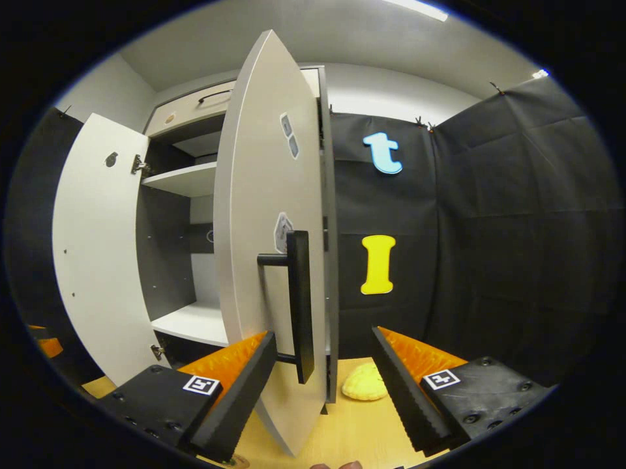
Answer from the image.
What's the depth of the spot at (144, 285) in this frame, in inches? 16 in
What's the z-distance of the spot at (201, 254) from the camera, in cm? 70 cm
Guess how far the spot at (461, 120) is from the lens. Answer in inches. 28 in
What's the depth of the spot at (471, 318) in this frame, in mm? 674 mm
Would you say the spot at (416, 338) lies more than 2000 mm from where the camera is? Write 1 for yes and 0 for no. 0
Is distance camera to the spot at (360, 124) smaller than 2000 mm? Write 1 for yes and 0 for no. 1
